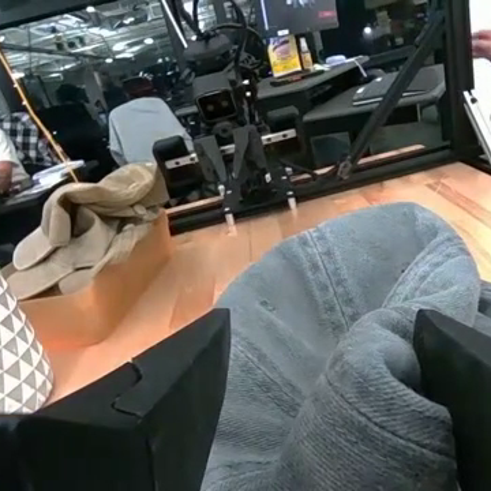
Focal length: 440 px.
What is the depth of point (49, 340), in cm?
48.3
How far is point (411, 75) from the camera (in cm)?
70.2
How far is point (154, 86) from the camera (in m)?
3.386
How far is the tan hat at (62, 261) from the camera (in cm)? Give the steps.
Physical size ≈ 13.3 cm
Edge pixels: (26, 298), (105, 220)
Apparent size = √((105 - 26)² + (298 - 220)²) = 111 px
Depth = focal length × physical size / apparent size = 440 × 13.3 / 111 = 52.7 cm
